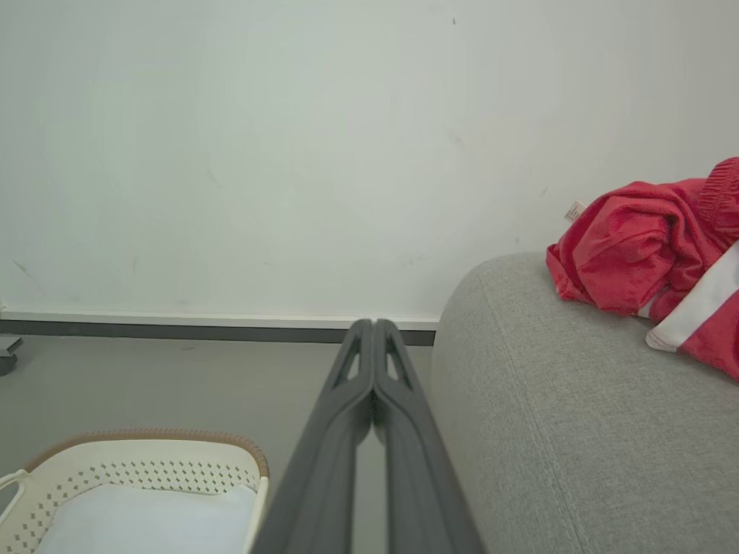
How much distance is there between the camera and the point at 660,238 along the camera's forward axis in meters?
0.27

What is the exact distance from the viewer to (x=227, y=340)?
0.86 m

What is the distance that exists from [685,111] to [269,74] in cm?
65.8

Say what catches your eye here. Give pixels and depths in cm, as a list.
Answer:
- seat (579, 446): 22.8 cm

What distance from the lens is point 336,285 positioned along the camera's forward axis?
78.0cm

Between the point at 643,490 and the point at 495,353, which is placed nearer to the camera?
the point at 643,490

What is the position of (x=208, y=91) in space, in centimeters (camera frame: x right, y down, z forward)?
(-26.0, -29.7, 62.4)

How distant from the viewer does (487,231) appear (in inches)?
27.71

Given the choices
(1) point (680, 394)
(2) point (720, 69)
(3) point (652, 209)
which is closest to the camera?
(1) point (680, 394)

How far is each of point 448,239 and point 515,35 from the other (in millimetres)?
328

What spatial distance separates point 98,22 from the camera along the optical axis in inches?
23.01

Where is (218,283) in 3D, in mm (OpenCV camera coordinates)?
(-321, 14, 796)

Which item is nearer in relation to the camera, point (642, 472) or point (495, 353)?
point (642, 472)

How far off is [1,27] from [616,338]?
3.127ft

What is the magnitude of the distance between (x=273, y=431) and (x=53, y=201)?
615mm

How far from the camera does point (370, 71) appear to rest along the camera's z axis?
0.60 meters

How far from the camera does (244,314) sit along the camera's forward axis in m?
0.83

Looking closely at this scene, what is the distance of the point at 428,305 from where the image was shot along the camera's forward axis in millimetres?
789
